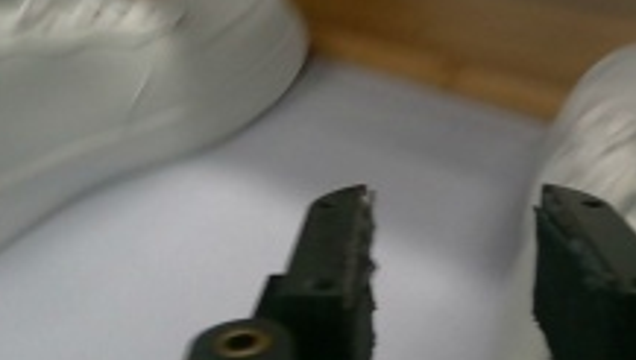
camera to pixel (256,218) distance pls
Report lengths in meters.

about 0.312 meters

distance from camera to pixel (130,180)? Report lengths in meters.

about 0.347 meters

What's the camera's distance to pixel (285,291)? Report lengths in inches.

about 3.0 inches

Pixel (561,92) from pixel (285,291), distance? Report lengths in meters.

about 0.303 meters

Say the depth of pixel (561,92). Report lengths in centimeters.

about 34.0 centimeters

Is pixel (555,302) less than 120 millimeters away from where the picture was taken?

yes

